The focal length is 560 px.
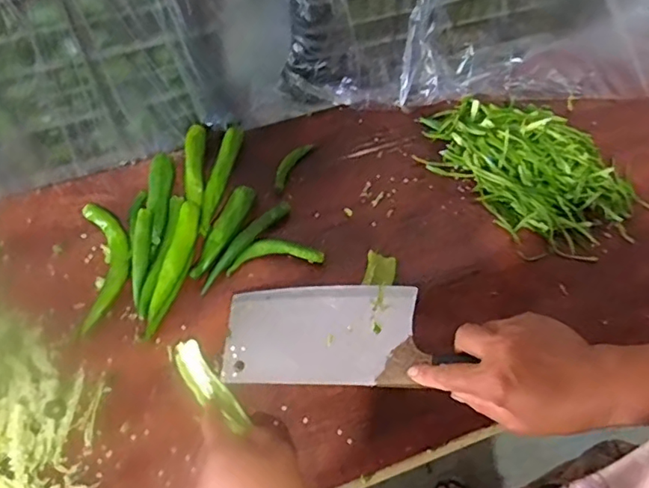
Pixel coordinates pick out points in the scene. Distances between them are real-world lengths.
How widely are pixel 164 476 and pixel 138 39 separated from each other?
38.6 cm

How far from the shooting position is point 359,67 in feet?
2.08

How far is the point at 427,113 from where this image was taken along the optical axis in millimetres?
680

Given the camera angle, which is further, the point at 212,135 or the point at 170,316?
the point at 212,135

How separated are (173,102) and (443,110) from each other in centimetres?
32.1

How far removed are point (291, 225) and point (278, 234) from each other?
19 millimetres

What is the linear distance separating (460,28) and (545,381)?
45.7 cm

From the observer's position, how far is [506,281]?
58.8cm

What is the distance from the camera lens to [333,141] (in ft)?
2.13

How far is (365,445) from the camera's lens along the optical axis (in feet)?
1.66

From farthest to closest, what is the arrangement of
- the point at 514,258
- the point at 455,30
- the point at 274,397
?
the point at 455,30
the point at 514,258
the point at 274,397

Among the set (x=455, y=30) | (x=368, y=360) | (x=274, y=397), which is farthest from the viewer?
(x=455, y=30)

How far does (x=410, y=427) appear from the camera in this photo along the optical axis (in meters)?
0.51

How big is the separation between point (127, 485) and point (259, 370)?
0.15 metres

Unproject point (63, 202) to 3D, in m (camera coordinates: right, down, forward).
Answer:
(-0.279, -0.045, 0.597)

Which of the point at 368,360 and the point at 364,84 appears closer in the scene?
the point at 368,360

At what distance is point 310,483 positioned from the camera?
0.49 meters

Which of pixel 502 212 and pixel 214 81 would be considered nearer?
pixel 214 81

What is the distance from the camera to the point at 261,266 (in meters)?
0.57

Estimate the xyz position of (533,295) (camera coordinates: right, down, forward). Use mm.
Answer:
(218, 53, 579)

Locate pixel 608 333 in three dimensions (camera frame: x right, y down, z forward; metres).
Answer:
(0.287, 0.090, 0.562)

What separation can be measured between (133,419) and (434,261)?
336mm

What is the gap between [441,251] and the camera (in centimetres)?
60.2
